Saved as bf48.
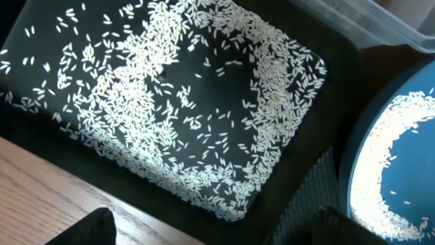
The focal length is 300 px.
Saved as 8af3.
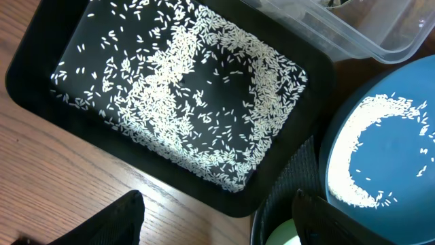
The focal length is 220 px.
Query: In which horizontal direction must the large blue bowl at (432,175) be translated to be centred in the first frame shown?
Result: Left.
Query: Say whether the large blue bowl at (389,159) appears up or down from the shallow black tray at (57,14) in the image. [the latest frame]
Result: Down.
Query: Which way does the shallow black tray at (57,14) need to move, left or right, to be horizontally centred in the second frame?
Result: Right.
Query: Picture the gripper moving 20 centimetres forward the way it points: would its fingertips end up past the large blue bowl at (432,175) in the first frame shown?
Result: Yes.
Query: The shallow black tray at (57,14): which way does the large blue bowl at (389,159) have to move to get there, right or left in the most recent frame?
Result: Left.
